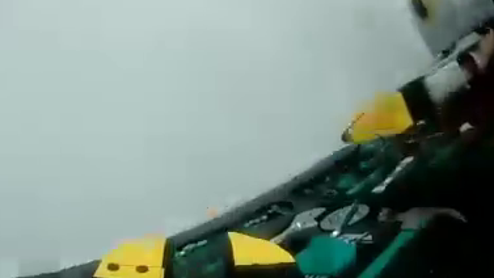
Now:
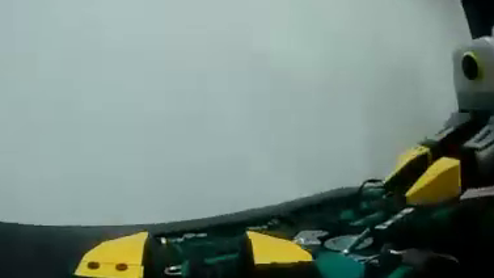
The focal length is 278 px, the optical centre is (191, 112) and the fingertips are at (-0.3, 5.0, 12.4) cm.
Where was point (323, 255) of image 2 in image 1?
[316, 239]
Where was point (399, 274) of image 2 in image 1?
[398, 244]
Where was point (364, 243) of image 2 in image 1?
[360, 214]
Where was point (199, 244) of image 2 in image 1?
[196, 255]
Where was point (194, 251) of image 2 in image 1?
[192, 263]
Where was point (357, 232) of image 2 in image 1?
[351, 203]
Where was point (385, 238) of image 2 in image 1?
[383, 202]
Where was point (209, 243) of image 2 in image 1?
[204, 251]
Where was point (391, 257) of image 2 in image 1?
[388, 226]
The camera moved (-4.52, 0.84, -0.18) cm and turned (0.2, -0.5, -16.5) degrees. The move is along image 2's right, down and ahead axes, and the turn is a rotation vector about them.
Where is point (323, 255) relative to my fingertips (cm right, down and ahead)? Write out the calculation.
Same point in image 1: (316, 239)
Lens distortion: too large to triangulate
Depth by eye: about 21.4 cm
Right of the camera: about 12.3 cm
Down from the camera: about 13.3 cm
From the fingertips = (right, down, depth) - fingertips = (12.3, 13.3, 21.4) - (-0.3, 5.0, 12.4) = (12.6, 8.3, 9.0) cm
Between the fingers? no
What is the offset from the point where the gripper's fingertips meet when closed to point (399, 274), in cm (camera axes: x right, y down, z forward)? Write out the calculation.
Same point in image 1: (398, 244)
Lens distortion: too large to triangulate
Depth by eye: about 13.9 cm
Right of the camera: about 15.8 cm
Down from the camera: about 12.4 cm
From the fingertips = (right, down, depth) - fingertips = (15.8, 12.4, 13.9) - (-0.3, 5.0, 12.4) = (16.1, 7.4, 1.5) cm
Between the fingers? no
